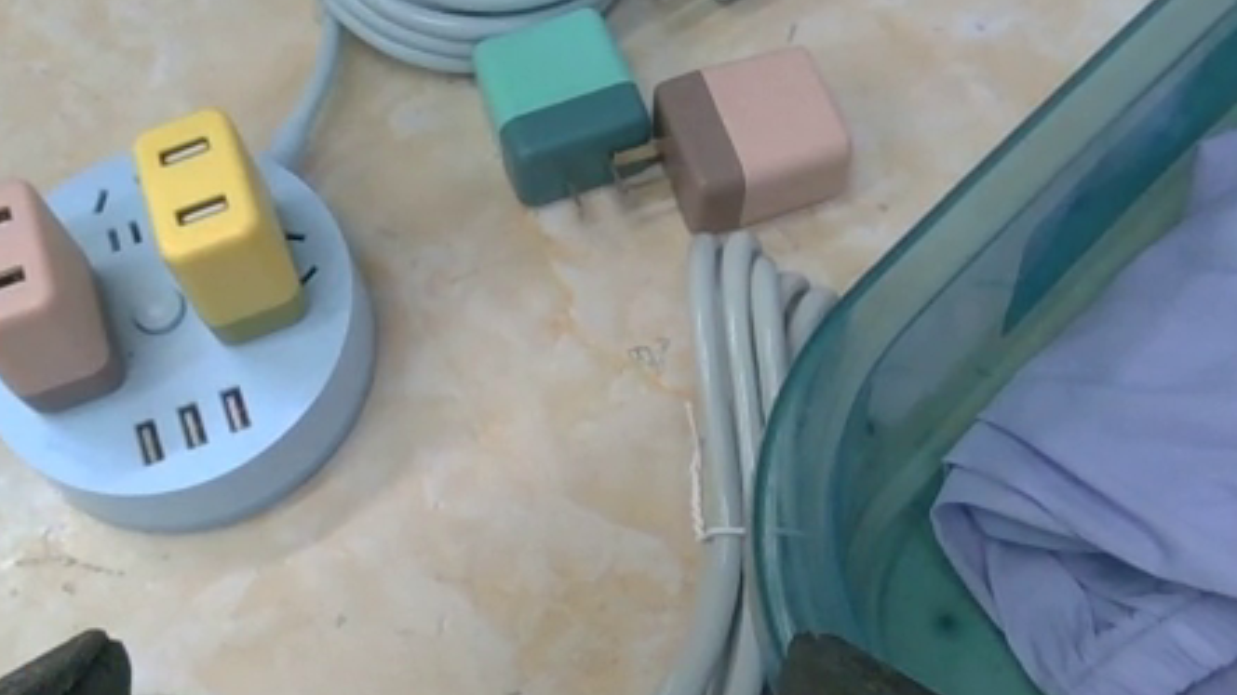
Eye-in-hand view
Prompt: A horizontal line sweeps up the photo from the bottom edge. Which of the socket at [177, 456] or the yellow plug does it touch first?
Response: the socket

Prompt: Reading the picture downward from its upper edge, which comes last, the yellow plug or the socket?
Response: the socket

